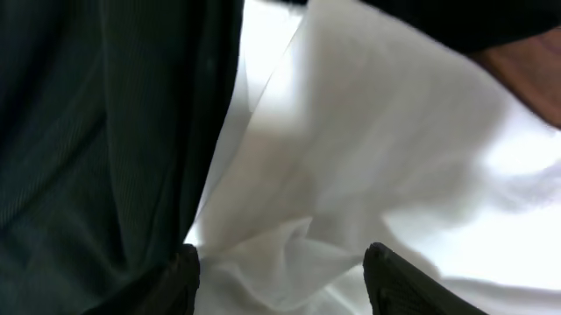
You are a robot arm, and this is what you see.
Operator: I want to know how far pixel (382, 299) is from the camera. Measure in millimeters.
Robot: I'd estimate 82 millimeters.
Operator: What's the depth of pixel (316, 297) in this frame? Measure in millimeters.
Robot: 135 millimeters.
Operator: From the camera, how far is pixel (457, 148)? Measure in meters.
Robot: I'd estimate 0.122 meters.
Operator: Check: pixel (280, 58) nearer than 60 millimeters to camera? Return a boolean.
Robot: false
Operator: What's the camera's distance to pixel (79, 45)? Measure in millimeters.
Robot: 102 millimeters, roughly.
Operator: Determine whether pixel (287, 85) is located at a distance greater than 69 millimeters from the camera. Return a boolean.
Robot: true
